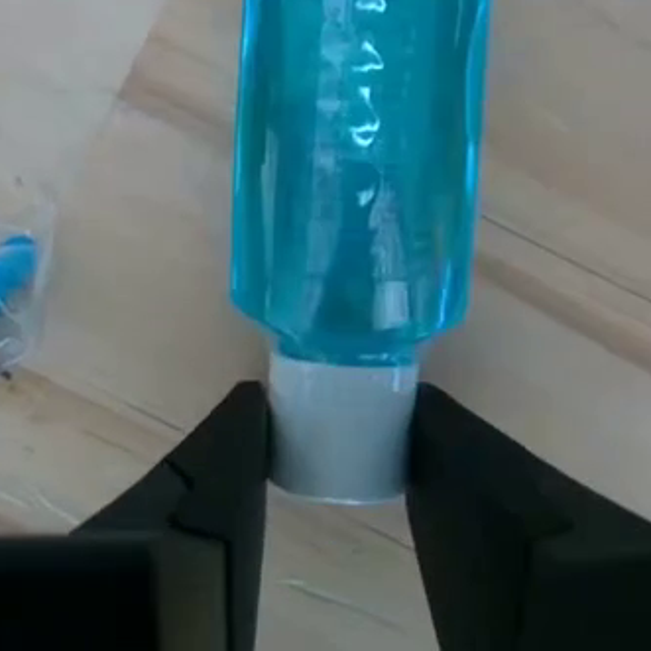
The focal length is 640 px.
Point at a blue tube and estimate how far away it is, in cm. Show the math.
Position in the image: (362, 150)
Edges: (233, 213), (475, 227)
Size in pixels = √((475 - 233)² + (227 - 213)²) = 242 px
Actual size ≈ 3.3 cm
Distance = focal length · actual size / size in pixels = 640 · 3.3 / 242 = 8.7 cm
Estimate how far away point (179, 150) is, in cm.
10.3
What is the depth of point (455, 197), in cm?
8.5
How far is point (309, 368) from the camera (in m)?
0.087
